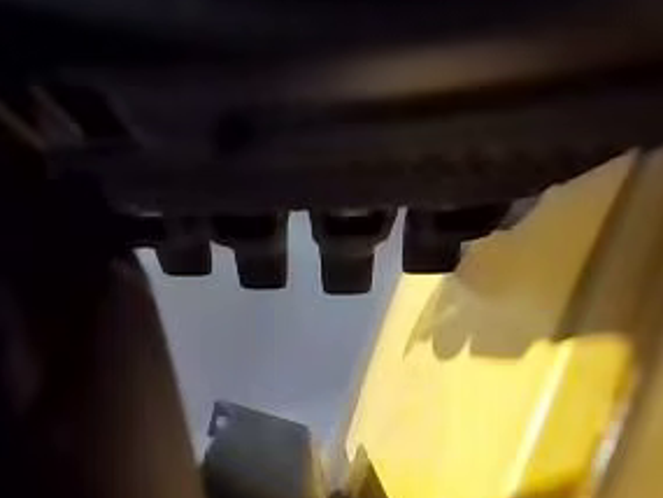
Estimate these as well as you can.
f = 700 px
The surface at [596, 385] has a depth from the camera of 0.08 m.
Looking at the surface at [505, 236] and the surface at [585, 296], the one further back is the surface at [505, 236].
The 3D distance between the surface at [173, 408] and the surface at [545, 357] comes to 0.05 m.
The distance separating the surface at [557, 236] and the surface at [505, 236] is roughly 0.02 m.
